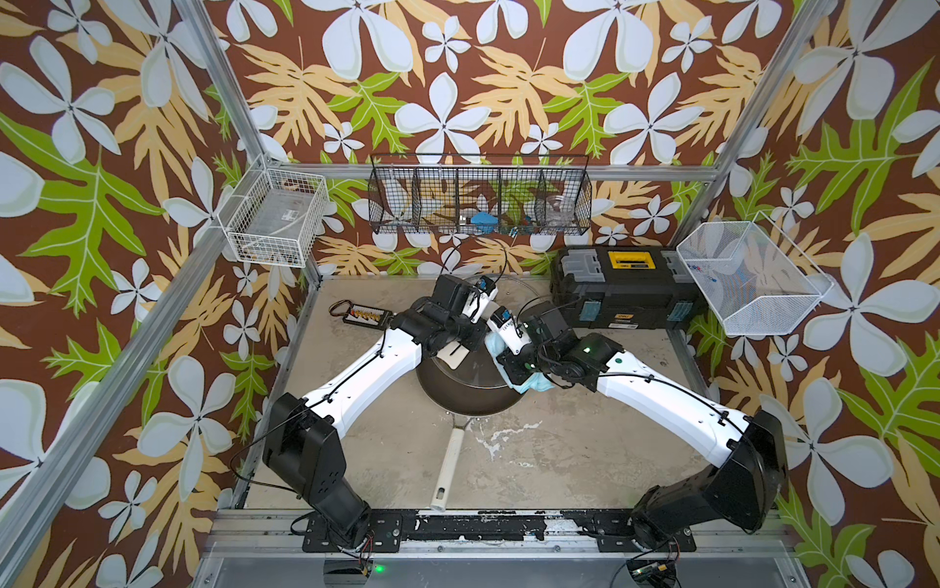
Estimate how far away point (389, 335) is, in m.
0.559
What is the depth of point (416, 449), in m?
0.872
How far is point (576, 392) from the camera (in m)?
0.964
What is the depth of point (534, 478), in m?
0.831
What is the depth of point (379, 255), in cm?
120.3
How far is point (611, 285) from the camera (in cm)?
96.3
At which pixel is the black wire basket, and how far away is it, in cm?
(459, 193), 98.8 cm
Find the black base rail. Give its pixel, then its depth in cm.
(404, 529), 75.6 cm
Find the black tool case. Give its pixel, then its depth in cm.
(652, 287), 97.3 cm
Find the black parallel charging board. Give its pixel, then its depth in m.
(359, 314), 1.109 m
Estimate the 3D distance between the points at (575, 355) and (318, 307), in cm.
88.2
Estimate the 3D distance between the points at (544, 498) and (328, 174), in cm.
96.6
